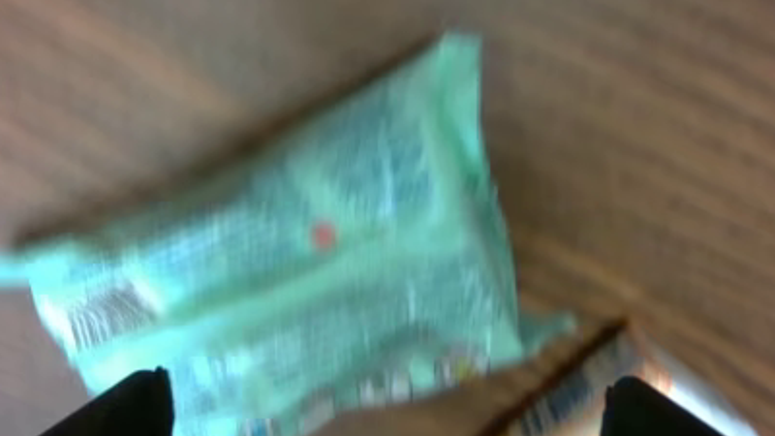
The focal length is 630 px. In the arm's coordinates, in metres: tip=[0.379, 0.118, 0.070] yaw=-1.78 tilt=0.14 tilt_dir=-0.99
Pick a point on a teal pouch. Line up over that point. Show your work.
Teal pouch: pixel (305, 283)
Where the gripper would land: (368, 236)
Error right in the image ~ -0.017 m
Error up in the image ~ -0.014 m
Image right, in the arm's axes = (cos(yaw), sin(yaw)) = (cos(-1.78), sin(-1.78)) = (-0.208, -0.978)
Image up, in the arm's axes = (-sin(yaw), cos(yaw)) = (0.978, -0.208)
Move = error right * image right + error up * image up = -0.017 * (-0.208, -0.978) + (-0.014) * (0.978, -0.208) = (-0.010, 0.020) m
Goal = tip + move = (0.379, 0.118) + (-0.010, 0.020) = (0.369, 0.138) m
Length of the move = sqrt((-0.010)**2 + 0.020**2) = 0.022 m
Already lined up (within 0.02 m)? 0.022 >= 0.02, so no
